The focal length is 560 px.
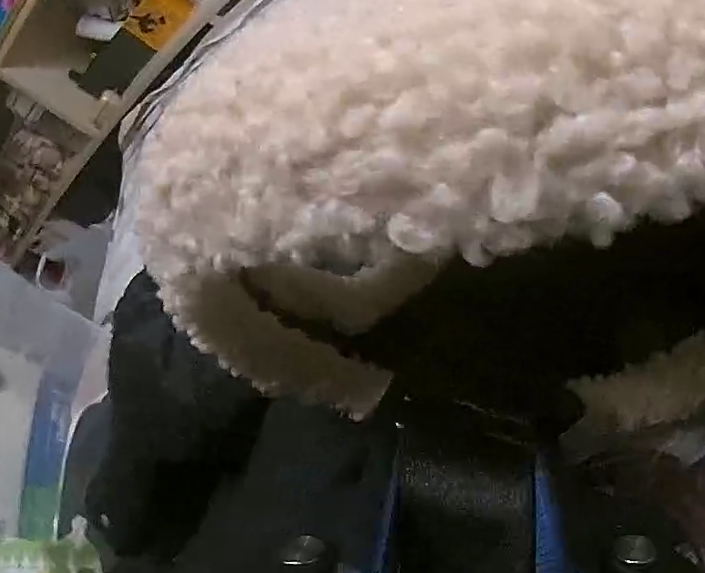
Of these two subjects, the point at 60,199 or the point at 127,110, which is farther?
the point at 60,199

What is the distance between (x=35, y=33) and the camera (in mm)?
871

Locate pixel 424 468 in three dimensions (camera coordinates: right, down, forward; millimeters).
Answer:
(13, 36, 107)

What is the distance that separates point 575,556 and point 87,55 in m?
1.141

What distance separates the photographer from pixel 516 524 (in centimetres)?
9.8

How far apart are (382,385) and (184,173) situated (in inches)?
3.79

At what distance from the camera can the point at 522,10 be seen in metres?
0.048

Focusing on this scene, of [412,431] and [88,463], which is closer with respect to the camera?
[412,431]

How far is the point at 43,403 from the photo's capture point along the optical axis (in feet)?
1.694

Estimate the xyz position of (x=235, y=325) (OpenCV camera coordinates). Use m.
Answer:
(-0.026, 0.008, 0.124)

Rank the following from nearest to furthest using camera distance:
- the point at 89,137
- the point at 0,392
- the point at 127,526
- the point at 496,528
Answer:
the point at 496,528 < the point at 127,526 < the point at 0,392 < the point at 89,137

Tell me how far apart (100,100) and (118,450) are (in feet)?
3.082

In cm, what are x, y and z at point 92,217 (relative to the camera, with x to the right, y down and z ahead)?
(-61.1, -15.9, 120.7)

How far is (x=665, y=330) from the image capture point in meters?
0.121

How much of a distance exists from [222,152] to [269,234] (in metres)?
0.012

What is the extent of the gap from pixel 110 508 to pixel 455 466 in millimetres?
173

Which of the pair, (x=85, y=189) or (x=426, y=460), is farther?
(x=85, y=189)

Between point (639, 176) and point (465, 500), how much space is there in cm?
7.6

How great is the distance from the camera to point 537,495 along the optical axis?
0.090m

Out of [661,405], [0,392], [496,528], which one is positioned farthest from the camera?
[0,392]

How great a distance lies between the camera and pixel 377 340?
15.4cm

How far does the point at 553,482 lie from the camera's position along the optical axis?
9.2 cm

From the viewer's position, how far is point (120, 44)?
88.6cm
